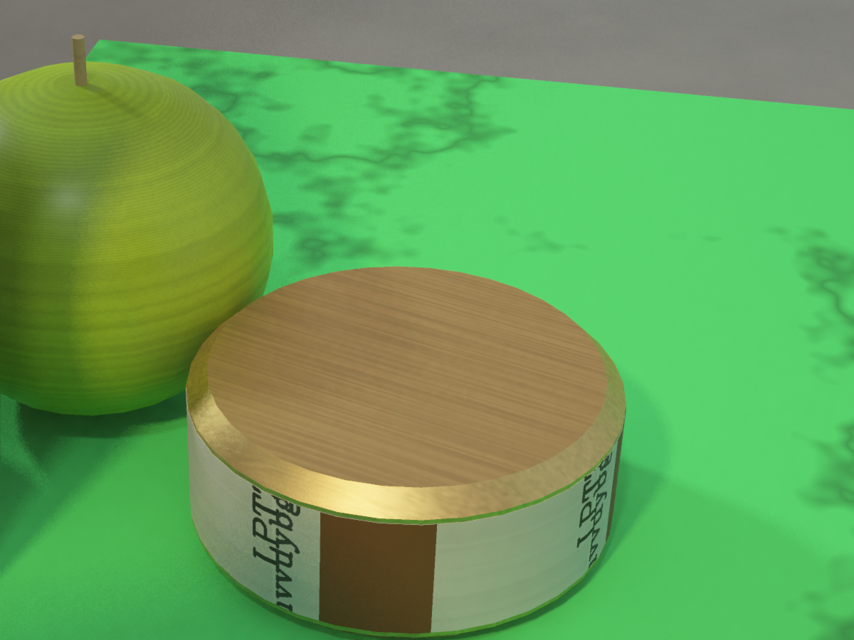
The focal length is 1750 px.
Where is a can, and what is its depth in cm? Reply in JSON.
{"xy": [403, 451], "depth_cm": 31.4}
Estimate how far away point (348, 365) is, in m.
0.337
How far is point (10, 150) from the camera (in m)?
0.340
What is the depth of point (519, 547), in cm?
31.4
